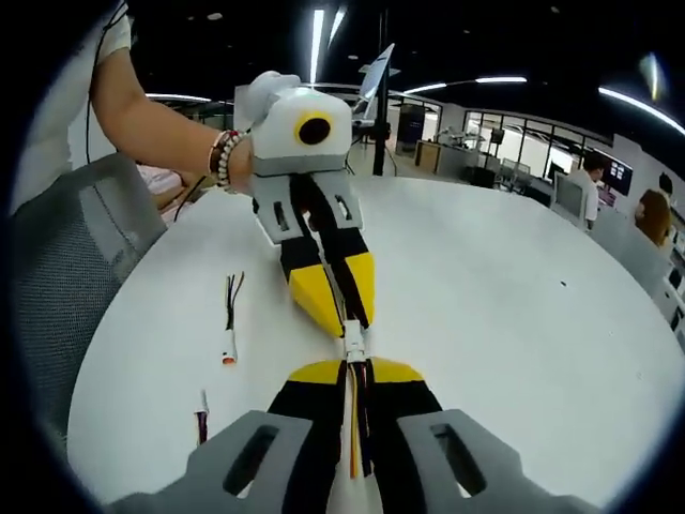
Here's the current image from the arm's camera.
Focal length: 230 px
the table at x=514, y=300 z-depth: 0.199 meters
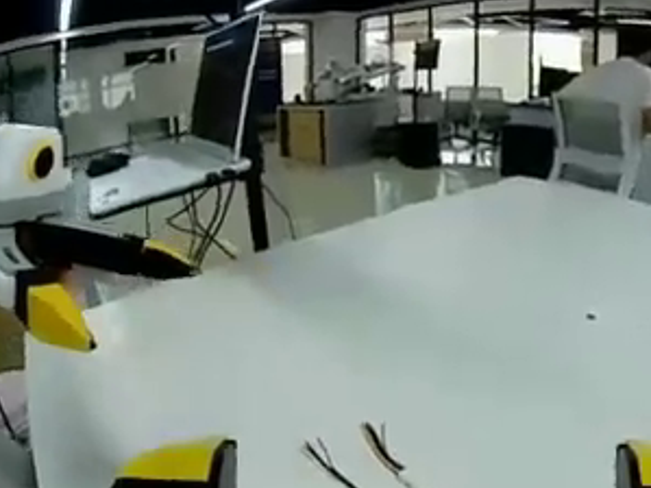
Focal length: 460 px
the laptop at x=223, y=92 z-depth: 0.774 meters
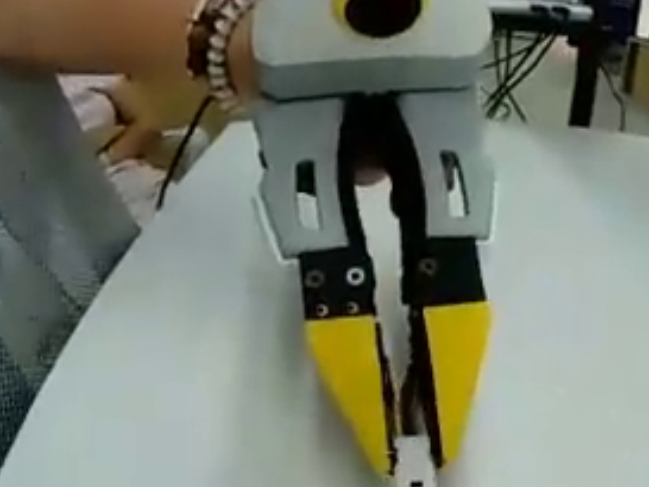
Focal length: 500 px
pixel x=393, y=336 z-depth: 0.228 meters
